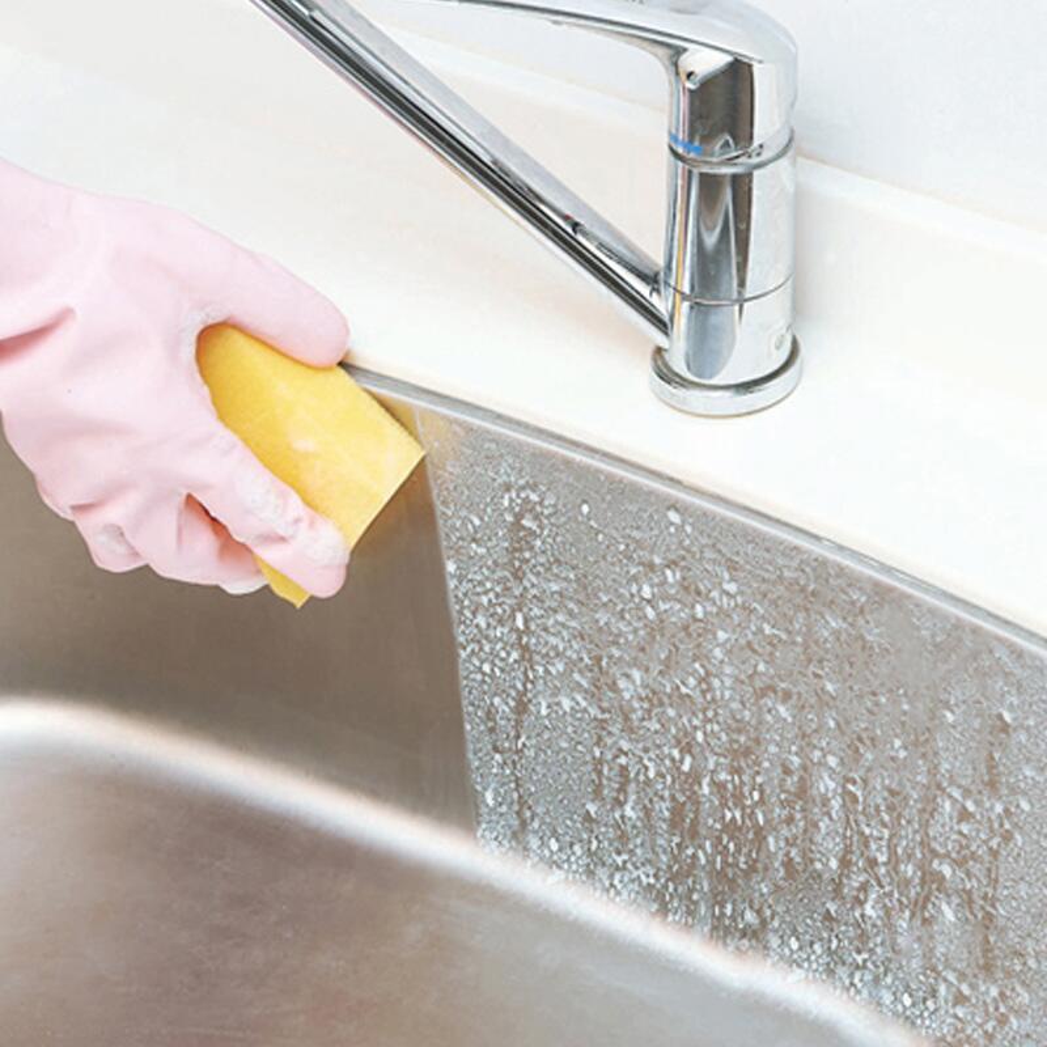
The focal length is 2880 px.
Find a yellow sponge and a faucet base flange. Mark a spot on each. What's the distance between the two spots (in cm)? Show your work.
Yellow sponge: pixel (306, 432), depth: about 105.0 cm
Faucet base flange: pixel (724, 393), depth: about 101.8 cm
Difference across the image: about 15.1 cm
Depth difference = 105.0 - 101.8 = 3.2 cm
Straight-line distance = sqrt(difference across the image^2 + depth difference^2) = sqrt(15.1^2 + 3.2^2) = 15.4 cm
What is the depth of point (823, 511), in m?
0.99
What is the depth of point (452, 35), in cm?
111.3
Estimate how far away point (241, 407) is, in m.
1.05
